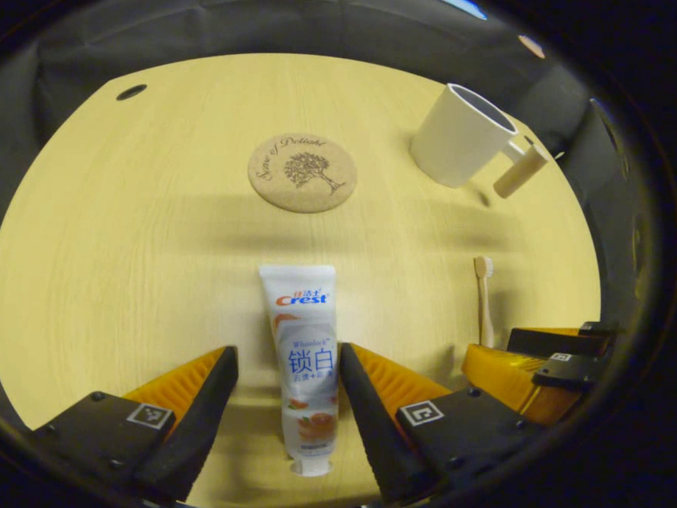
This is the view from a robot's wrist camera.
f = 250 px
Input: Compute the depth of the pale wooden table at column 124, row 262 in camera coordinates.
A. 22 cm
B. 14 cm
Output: B. 14 cm
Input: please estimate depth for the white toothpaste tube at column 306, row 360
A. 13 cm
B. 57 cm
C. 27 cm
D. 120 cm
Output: A. 13 cm
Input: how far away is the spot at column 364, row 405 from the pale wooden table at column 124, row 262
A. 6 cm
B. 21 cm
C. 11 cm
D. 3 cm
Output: B. 21 cm
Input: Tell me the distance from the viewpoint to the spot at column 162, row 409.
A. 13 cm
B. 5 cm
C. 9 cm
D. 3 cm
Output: B. 5 cm
